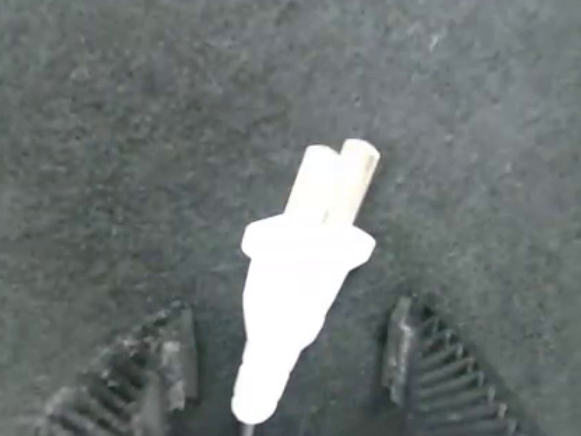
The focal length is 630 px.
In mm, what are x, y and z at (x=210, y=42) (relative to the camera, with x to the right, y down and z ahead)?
(-13, -29, 107)

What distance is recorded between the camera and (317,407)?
0.413 ft

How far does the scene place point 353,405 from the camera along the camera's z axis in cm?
12.6

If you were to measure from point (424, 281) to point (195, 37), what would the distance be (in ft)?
0.198

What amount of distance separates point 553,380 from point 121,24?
10.5 cm

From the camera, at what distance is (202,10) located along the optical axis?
105 mm

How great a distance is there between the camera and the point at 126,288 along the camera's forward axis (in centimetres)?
11.7

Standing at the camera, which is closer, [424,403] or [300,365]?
[424,403]

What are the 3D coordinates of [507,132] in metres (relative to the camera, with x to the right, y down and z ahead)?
(0.038, -0.015, 0.115)

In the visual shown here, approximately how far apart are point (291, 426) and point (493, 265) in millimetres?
50

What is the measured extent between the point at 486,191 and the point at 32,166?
0.081 metres

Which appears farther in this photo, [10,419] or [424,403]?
[10,419]

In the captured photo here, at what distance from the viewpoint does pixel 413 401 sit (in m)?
0.101

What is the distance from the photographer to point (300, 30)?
0.352ft

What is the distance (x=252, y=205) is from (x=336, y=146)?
1.8cm

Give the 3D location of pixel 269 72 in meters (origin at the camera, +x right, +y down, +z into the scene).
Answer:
(-0.004, -0.025, 0.109)

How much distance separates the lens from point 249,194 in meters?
0.114

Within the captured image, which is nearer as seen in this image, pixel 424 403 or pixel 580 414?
pixel 424 403

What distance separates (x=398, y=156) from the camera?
0.114 meters

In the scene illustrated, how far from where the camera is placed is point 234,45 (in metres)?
0.107
